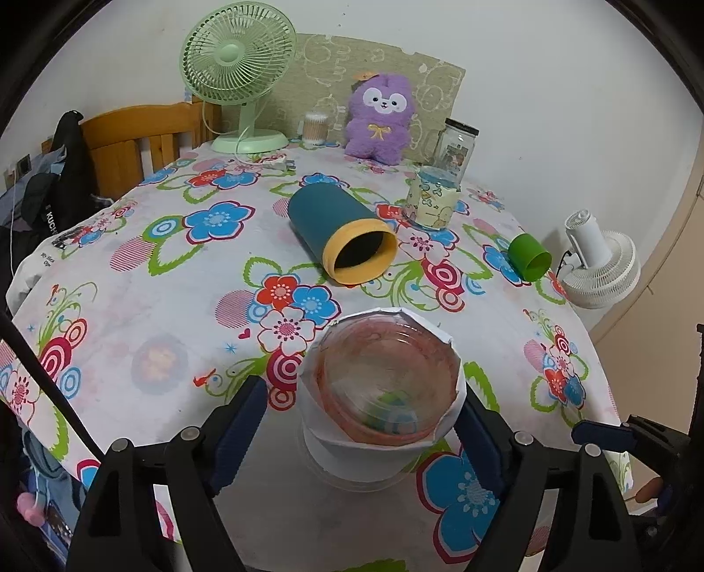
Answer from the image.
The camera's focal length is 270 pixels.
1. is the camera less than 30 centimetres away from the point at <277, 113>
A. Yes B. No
B
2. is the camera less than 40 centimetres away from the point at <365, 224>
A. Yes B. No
A
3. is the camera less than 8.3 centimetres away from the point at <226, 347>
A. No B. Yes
A
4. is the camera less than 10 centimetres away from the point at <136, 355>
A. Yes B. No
B
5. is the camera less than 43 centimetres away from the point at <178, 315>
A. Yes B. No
A
